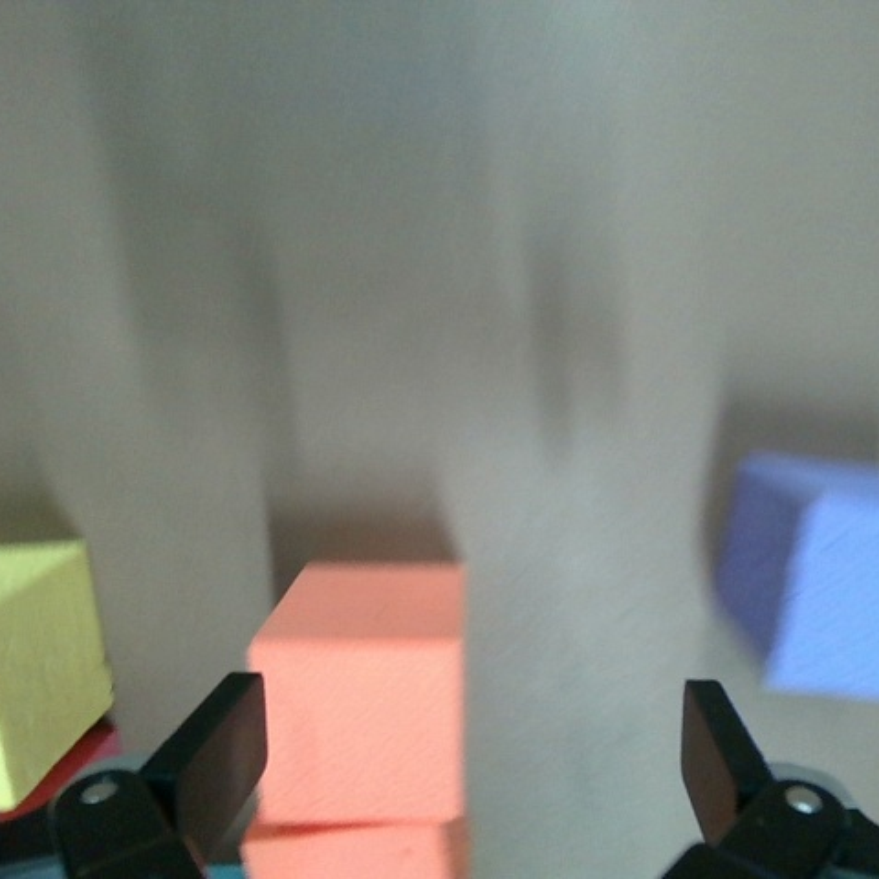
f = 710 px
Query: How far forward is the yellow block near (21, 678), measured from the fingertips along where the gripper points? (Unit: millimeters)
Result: 50 millimeters
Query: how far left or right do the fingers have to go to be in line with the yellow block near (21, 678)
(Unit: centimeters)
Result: left by 14.3 centimeters
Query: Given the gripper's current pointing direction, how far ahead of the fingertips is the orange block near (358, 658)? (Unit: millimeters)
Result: 25 millimeters
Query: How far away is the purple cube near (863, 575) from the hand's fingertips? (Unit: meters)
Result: 0.118 meters
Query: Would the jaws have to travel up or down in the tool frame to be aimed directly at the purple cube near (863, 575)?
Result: up
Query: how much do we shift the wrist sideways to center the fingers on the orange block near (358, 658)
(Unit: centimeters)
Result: left by 3.3 centimeters
